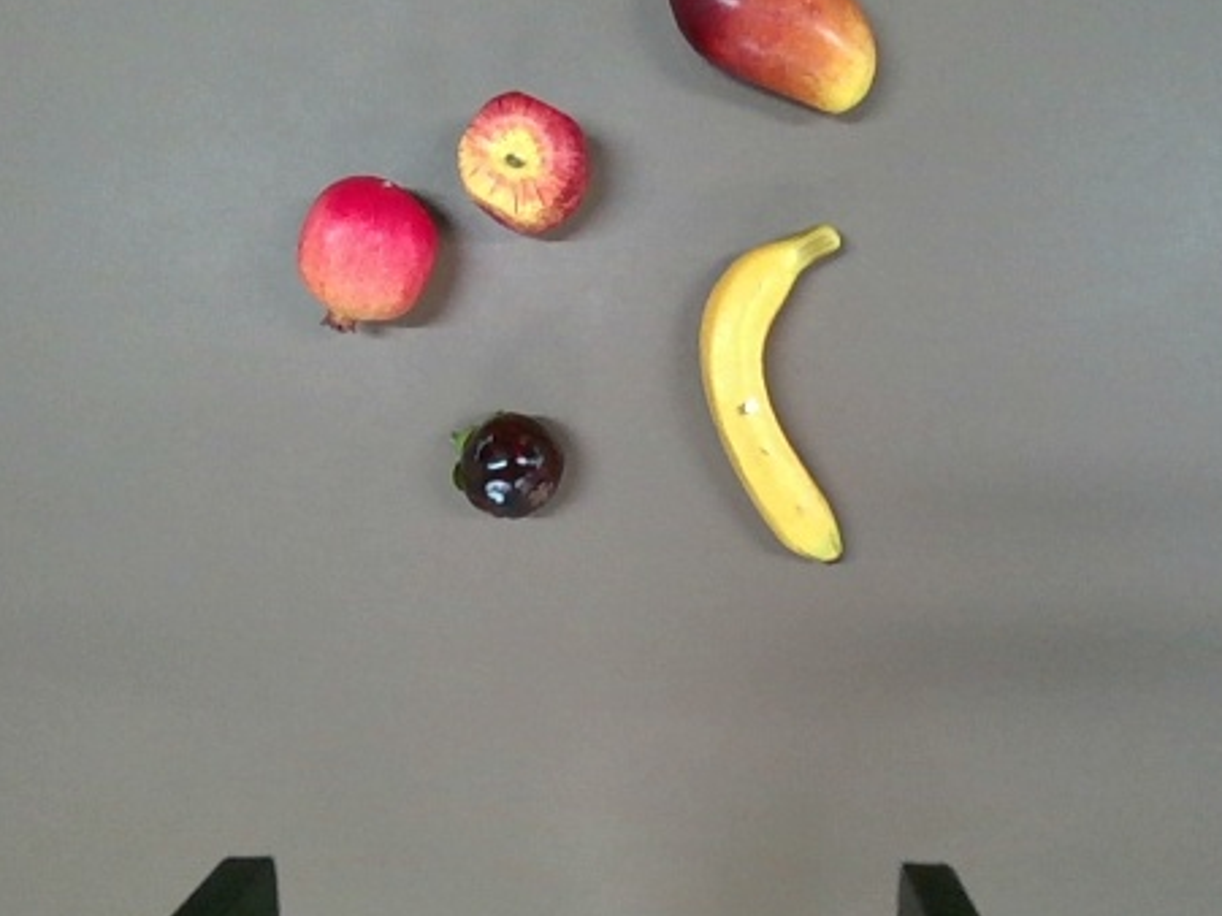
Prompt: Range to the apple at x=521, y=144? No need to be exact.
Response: 55 cm

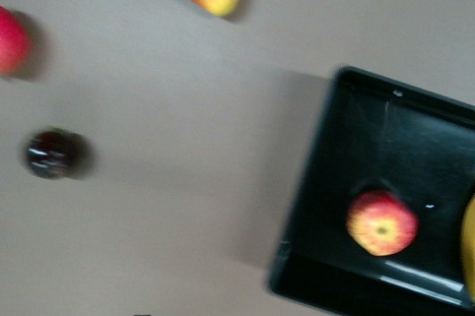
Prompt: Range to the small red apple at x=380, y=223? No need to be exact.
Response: 41 cm

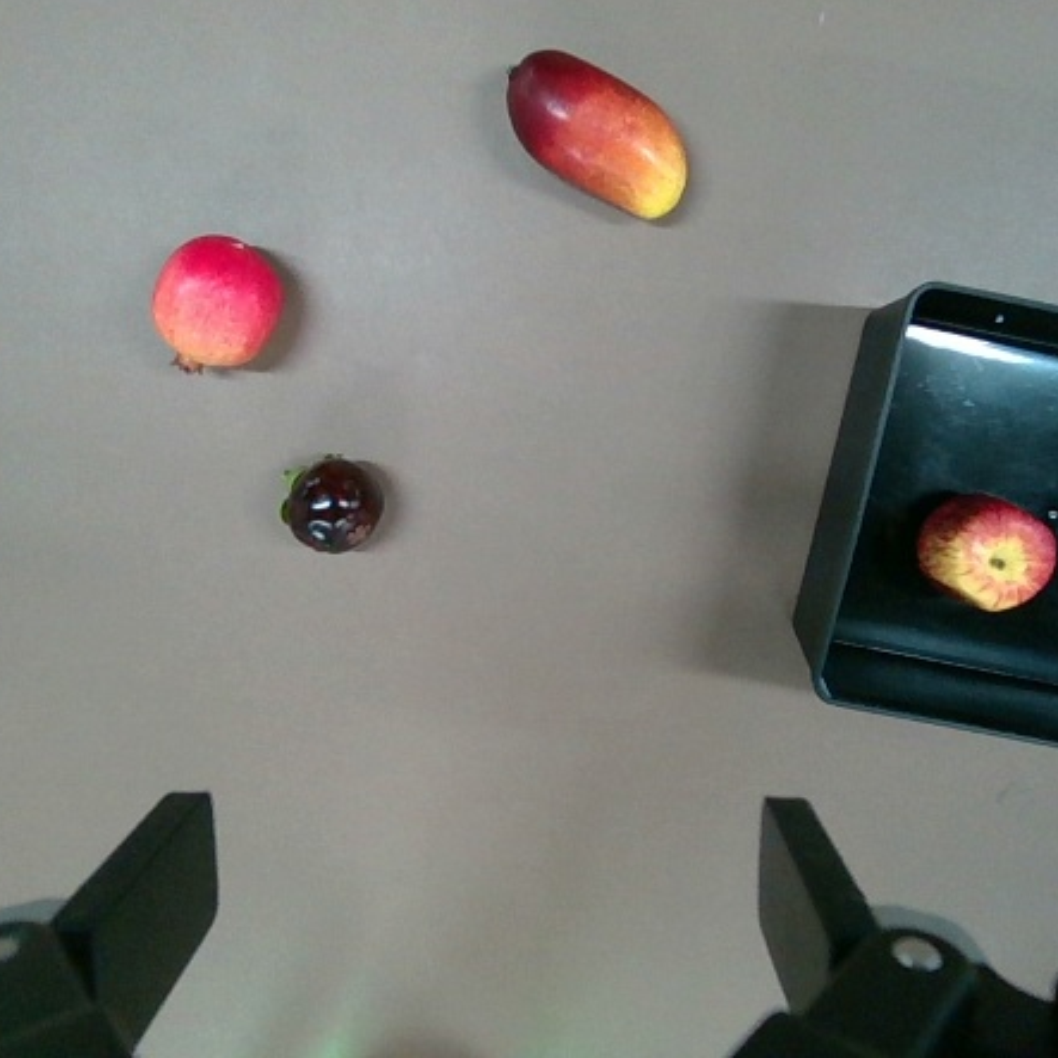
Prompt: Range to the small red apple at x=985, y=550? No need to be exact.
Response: 55 cm

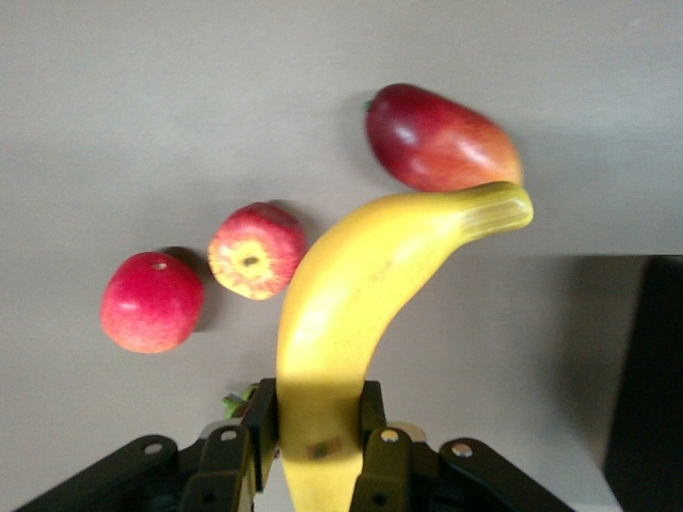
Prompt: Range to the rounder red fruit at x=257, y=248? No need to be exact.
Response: 29 cm

